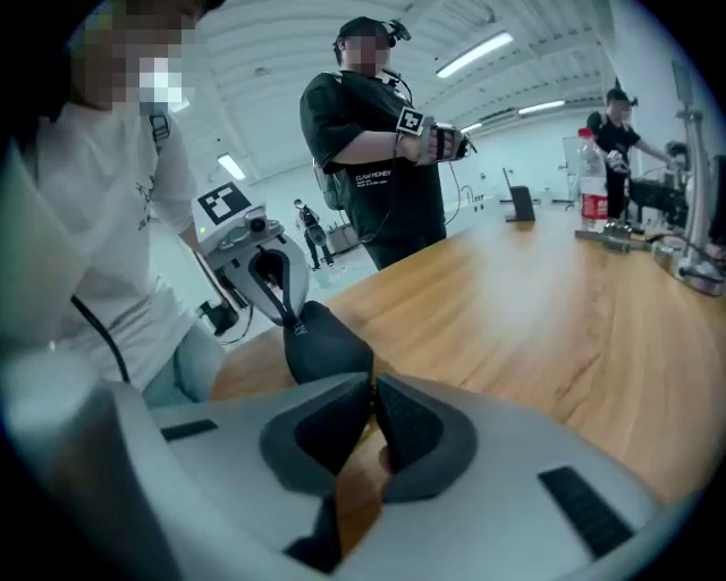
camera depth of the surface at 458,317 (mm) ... 177
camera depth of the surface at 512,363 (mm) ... 107
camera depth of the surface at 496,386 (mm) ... 99
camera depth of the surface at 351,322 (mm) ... 240
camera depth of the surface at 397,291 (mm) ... 275
